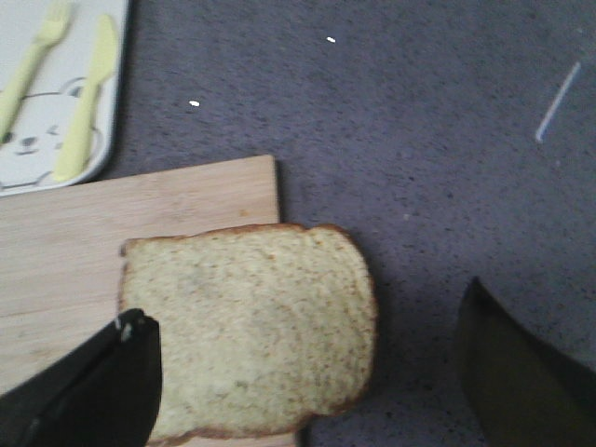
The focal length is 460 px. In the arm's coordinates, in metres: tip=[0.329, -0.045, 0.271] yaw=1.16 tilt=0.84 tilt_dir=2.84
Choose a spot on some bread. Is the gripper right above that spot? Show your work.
Bread: at (264, 309)
Spot straight below the gripper: (337, 393)
Error right in the picture ≈ -0.039 m
Error up in the picture ≈ 0.044 m
Picture right, in the arm's axes = (cos(yaw), sin(yaw)) = (cos(1.16), sin(1.16)) = (0.399, 0.917)
Picture up, in the arm's axes = (-sin(yaw), cos(yaw)) = (-0.917, 0.399)
Move = error right * picture right + error up * picture up = -0.039 * (0.399, 0.917) + 0.044 * (-0.917, 0.399) = (-0.056, -0.018) m
Goal = tip + move = (0.329, -0.045) + (-0.056, -0.018) = (0.273, -0.063) m
Length of the move = sqrt((-0.056)^2 + (-0.018)^2) = 0.059 m
Lined up (within 0.02 m)? 0.059 >= 0.02, so no
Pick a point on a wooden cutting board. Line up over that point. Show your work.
Wooden cutting board: at (62, 237)
Spot straight below the gripper: (337, 393)
Error right in the picture ≈ -0.177 m
Error up in the picture ≈ 0.103 m
Picture right, in the arm's axes = (cos(yaw), sin(yaw)) = (cos(1.16), sin(1.16)) = (0.399, 0.917)
Picture up, in the arm's axes = (-sin(yaw), cos(yaw)) = (-0.917, 0.399)
Move = error right * picture right + error up * picture up = -0.177 * (0.399, 0.917) + 0.103 * (-0.917, 0.399) = (-0.165, -0.121) m
Goal = tip + move = (0.329, -0.045) + (-0.165, -0.121) = (0.164, -0.166) m
Length of the move = sqrt((-0.165)^2 + (-0.121)^2) = 0.205 m
Lined up already (within 0.02 m)? 0.205 >= 0.02, so no
